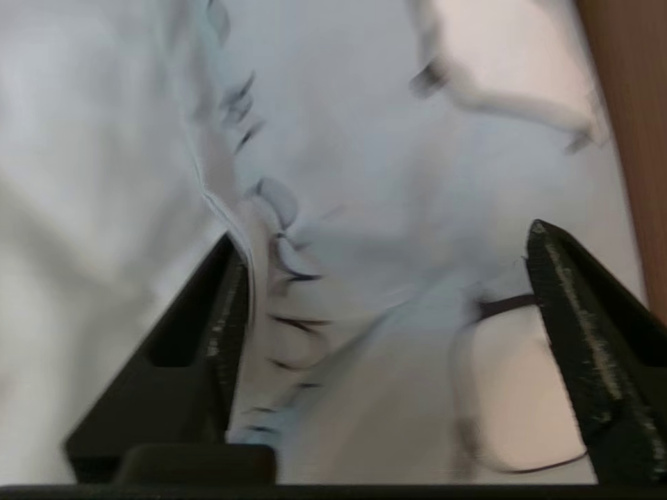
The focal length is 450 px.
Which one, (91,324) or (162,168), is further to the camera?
(162,168)

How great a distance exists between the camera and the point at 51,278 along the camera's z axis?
0.656ft

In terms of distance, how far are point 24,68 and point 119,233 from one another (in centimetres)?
8.4

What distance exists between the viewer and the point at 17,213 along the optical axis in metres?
0.198

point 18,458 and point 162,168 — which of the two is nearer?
point 18,458

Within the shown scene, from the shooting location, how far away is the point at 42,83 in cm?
21.8

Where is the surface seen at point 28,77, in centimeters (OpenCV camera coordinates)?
(-13.9, -7.9, 21.4)

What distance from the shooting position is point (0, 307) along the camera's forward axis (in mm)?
185

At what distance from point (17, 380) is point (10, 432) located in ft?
0.062

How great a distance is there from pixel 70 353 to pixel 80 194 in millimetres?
73

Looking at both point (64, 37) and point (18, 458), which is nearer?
point (18, 458)

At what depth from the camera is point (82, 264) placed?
21.0 cm

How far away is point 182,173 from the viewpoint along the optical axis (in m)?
0.257

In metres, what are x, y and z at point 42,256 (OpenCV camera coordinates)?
(-0.124, 0.003, 0.200)

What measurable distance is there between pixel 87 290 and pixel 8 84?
97 mm

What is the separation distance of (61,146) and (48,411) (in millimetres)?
118

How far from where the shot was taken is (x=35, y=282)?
0.196 meters

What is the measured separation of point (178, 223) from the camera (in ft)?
0.814

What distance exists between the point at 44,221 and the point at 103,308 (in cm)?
4.5

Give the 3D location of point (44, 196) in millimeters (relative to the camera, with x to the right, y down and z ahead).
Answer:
(-127, -24, 206)

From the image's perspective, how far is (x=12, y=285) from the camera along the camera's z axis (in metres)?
0.190
